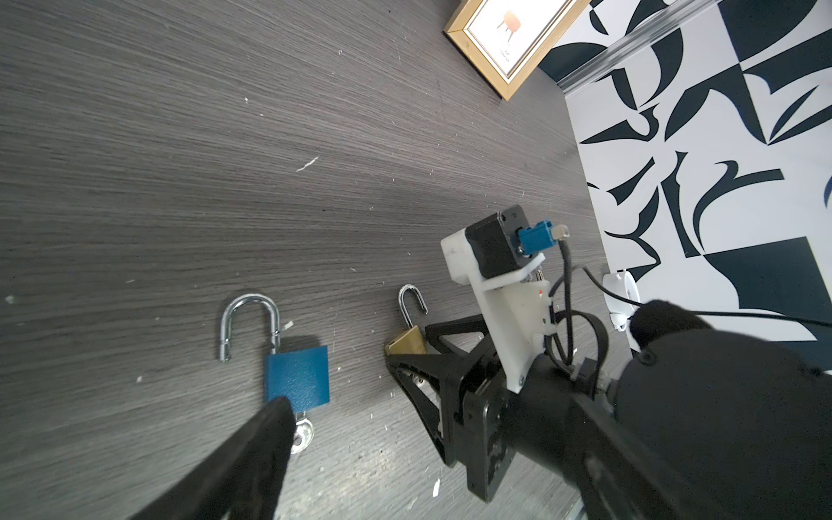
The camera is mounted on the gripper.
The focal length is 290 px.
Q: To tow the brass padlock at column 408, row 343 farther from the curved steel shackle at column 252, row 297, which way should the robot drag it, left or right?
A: Right.
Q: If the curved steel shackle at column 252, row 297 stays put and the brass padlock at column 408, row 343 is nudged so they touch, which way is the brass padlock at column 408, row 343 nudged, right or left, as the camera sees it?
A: Left.
